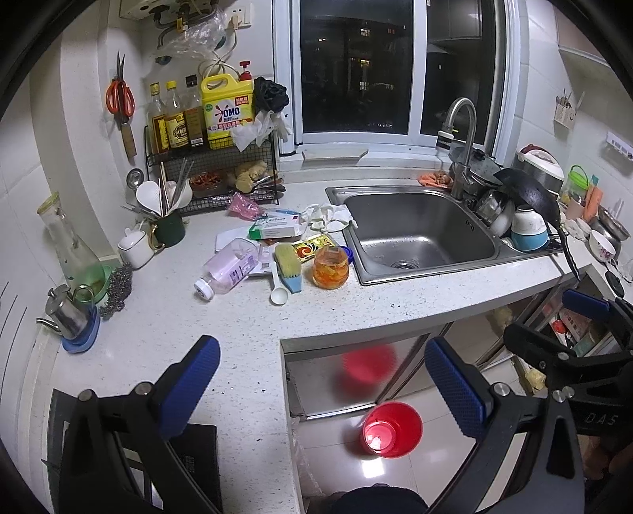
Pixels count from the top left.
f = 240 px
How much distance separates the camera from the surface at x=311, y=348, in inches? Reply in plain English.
The estimated depth of the surface at x=311, y=348 from the camera is 14.4in.
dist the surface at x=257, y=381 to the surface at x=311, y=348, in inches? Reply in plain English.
Measured point to point, the surface at x=257, y=381 and the surface at x=311, y=348 are 4.2in apart.
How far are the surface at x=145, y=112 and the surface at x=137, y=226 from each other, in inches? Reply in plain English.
In the real scene, the surface at x=145, y=112 and the surface at x=137, y=226 are separated by 12.9in, point to point.
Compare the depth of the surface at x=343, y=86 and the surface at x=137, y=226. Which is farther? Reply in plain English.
Between the surface at x=343, y=86 and the surface at x=137, y=226, the more distant from the lens is the surface at x=343, y=86.
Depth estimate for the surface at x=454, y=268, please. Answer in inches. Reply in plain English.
From where the picture was taken, the surface at x=454, y=268 is about 17.0in away.
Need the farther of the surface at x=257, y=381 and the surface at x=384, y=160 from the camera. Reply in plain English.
Of the surface at x=257, y=381 and the surface at x=384, y=160, the more distant from the viewpoint is the surface at x=384, y=160.
